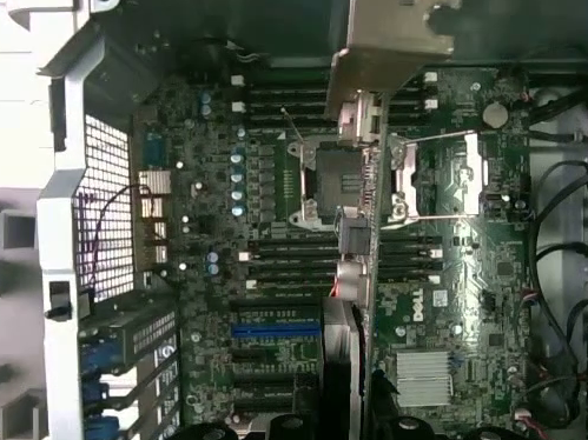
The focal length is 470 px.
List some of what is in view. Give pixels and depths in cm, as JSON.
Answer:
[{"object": "bent silver metal bracket", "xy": [390, 32], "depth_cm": 10.5}]

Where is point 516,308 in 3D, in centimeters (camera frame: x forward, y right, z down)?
(36.1, 18.0, 7.2)

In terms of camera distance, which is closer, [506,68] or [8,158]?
[506,68]

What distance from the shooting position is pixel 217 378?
37.1cm

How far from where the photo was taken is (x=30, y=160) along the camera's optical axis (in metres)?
0.402

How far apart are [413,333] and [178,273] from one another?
19.4cm

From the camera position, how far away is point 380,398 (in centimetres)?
12.6

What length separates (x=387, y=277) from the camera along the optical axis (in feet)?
1.190

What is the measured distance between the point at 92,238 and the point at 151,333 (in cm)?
7.5

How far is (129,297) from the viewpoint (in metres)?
0.326

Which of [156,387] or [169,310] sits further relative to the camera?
[169,310]

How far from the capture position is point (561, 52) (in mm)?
339

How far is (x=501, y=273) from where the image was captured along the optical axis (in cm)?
36.1

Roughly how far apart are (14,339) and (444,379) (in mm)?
355

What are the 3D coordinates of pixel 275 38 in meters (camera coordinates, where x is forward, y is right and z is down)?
(0.319, -0.012, -0.122)

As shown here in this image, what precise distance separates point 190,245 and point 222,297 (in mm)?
48

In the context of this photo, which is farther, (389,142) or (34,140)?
(34,140)

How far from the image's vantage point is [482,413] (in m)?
0.361
